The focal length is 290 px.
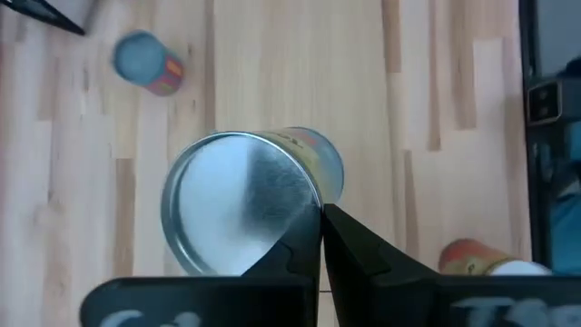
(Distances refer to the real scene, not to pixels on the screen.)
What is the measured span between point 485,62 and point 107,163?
515 mm

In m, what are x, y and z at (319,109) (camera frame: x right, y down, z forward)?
(0.032, -0.072, 0.373)

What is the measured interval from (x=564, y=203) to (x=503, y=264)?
0.544 ft

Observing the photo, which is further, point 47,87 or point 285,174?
point 47,87

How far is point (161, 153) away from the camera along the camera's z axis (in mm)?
399

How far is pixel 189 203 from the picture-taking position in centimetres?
13.0

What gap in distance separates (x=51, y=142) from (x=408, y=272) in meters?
0.519

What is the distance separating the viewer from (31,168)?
418 mm

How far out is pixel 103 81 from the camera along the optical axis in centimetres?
41.5

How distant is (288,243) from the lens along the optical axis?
0.073 m

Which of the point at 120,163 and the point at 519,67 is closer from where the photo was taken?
the point at 519,67

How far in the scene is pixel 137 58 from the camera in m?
0.358

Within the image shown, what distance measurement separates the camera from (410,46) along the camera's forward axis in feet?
1.221

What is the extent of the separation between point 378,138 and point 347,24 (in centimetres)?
14.9

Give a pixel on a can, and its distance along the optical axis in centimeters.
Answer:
[241,213], 12.7 centimeters

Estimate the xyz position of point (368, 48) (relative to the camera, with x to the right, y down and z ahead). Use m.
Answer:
(0.094, -0.148, 0.368)

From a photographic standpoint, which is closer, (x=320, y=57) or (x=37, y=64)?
(x=320, y=57)

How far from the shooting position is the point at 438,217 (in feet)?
1.169
